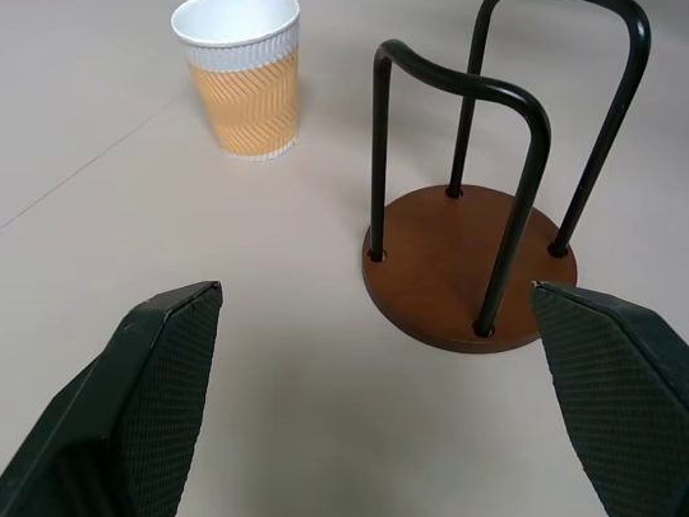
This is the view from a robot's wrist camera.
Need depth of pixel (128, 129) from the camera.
34.9cm
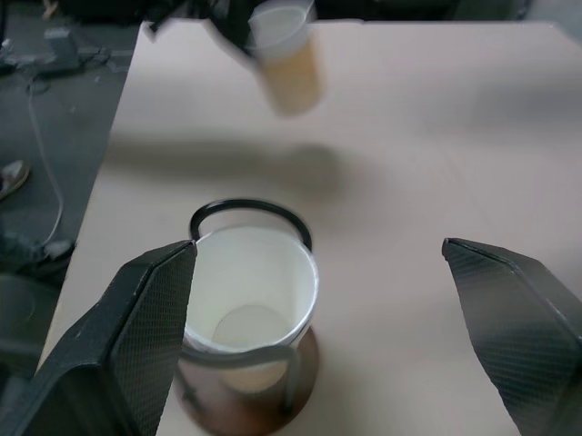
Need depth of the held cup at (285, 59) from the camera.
31.9cm
